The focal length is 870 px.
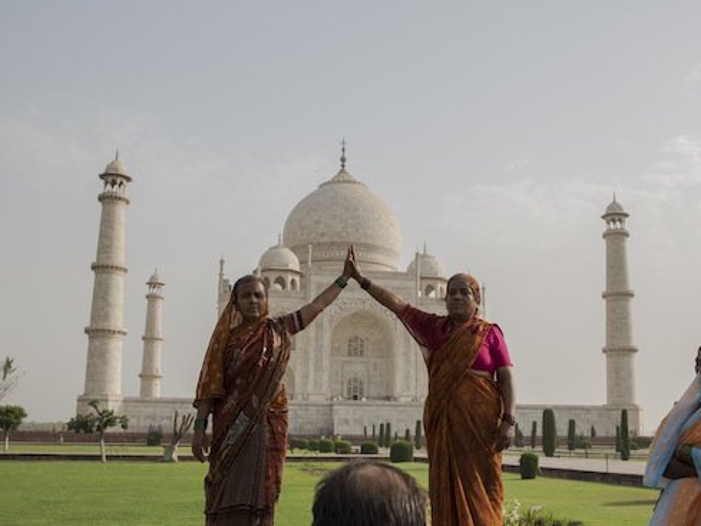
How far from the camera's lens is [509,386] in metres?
3.61

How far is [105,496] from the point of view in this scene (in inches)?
332

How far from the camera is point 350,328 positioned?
1208 inches

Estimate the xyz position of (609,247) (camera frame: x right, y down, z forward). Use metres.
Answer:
(8.51, -0.52, 28.01)

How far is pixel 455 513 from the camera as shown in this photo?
3.39m

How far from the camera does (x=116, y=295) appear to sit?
25.9 metres

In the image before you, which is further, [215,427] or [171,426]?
[171,426]

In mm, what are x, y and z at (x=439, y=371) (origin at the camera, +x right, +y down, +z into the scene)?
(372, 456, 3609)

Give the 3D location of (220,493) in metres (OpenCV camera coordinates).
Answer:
(-0.51, 0.91, 3.45)

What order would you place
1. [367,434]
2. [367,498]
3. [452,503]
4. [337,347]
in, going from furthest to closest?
1. [337,347]
2. [367,434]
3. [452,503]
4. [367,498]

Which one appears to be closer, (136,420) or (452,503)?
(452,503)

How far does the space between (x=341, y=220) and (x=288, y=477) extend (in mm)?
21306

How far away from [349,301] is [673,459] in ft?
86.8

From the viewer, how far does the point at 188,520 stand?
652 centimetres

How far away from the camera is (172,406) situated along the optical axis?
1014 inches

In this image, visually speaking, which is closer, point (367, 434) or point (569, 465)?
point (569, 465)

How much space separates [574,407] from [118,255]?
14.7 metres

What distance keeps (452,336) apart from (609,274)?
25.4 meters

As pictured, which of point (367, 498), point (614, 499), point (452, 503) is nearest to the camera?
point (367, 498)

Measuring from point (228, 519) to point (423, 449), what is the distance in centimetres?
1913

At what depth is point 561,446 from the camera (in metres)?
25.0

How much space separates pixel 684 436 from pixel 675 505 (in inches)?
9.8

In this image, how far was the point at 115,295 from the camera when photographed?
25.9 m
